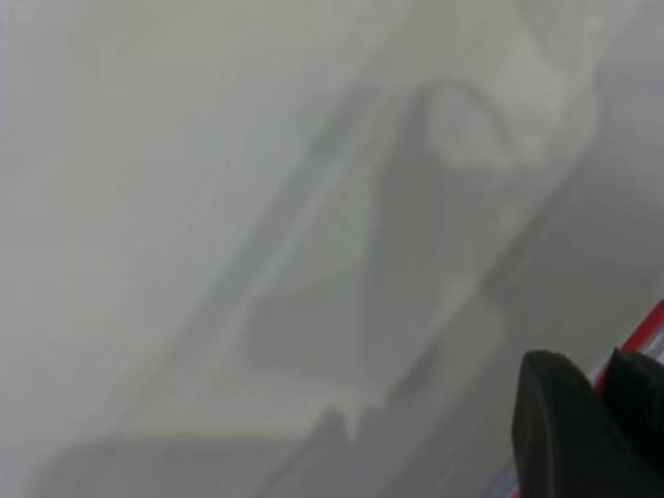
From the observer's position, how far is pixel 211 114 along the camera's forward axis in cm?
24.7

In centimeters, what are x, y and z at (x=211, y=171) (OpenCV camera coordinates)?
(-4.8, -3.2, 23.9)

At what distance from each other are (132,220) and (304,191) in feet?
0.213

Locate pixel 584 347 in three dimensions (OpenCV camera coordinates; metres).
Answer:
(0.098, 0.036, 0.256)

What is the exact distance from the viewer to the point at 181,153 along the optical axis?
23.9 centimetres

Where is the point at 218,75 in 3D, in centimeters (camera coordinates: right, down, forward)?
(-4.8, -7.2, 25.3)

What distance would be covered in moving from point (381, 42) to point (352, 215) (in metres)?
0.082

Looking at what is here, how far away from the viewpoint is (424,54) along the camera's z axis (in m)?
0.280

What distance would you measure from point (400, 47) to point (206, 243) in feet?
0.406

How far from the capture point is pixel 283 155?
0.249 meters

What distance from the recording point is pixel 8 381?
204mm

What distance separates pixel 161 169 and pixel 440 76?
12.8cm

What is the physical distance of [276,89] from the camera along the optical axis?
256 mm

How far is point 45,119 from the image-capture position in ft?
0.765

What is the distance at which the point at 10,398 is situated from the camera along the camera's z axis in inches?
7.94

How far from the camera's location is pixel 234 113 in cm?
24.9

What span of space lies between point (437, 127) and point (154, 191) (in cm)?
12.0

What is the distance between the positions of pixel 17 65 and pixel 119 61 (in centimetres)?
3.6
